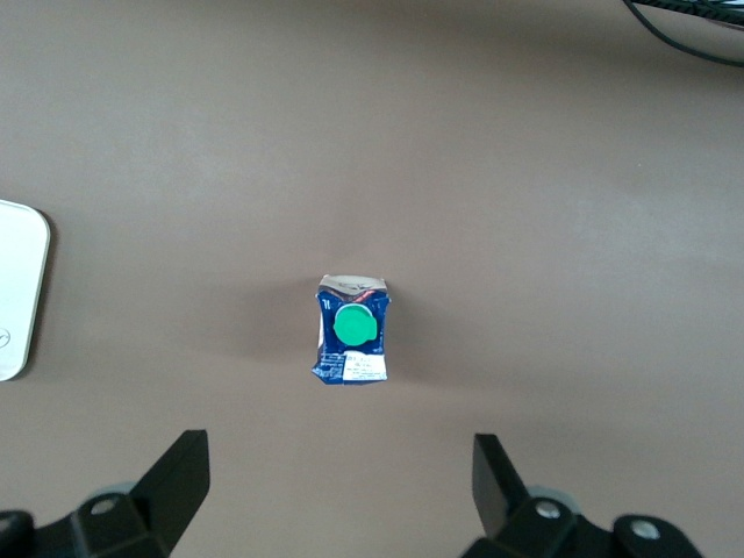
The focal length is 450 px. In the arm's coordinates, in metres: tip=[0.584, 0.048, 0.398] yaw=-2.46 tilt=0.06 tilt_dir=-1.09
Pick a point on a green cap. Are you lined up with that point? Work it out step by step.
Green cap: pixel (355, 326)
Spot straight below the gripper: (356, 342)
Offset right in the image ≈ -0.001 m
Offset up in the image ≈ 0.013 m
Image right, in the arm's axes = (cos(yaw), sin(yaw)) = (cos(-2.46), sin(-2.46)) = (-0.777, -0.630)
Image up, in the arm's axes = (-sin(yaw), cos(yaw)) = (0.630, -0.777)
Move = offset right × image right + offset up × image up = -0.001 × (-0.777, -0.630) + 0.013 × (0.630, -0.777) = (0.009, -0.009) m
Target = tip + move = (0.584, 0.048) + (0.009, -0.009) = (0.593, 0.039) m
Length of the move = √(0.009² + (-0.009)²) = 0.013 m
Lined up (within 0.02 m)? 0.013 < 0.02, so yes
